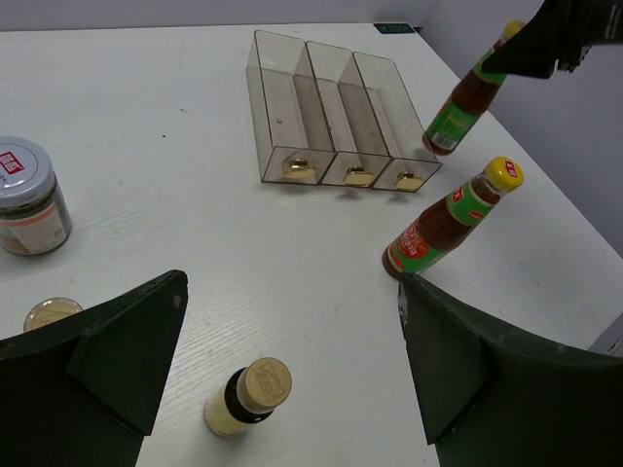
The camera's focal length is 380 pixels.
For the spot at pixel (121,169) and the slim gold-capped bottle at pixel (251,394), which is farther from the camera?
The spot at pixel (121,169).

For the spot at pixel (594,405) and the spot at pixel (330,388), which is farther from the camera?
The spot at pixel (330,388).

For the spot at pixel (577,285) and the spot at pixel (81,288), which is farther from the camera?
The spot at pixel (577,285).

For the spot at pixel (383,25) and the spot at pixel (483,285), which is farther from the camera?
The spot at pixel (383,25).

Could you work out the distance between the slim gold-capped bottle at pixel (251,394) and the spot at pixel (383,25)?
32 inches.

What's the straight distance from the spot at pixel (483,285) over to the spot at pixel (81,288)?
19 inches.

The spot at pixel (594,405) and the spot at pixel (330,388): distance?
14 inches.

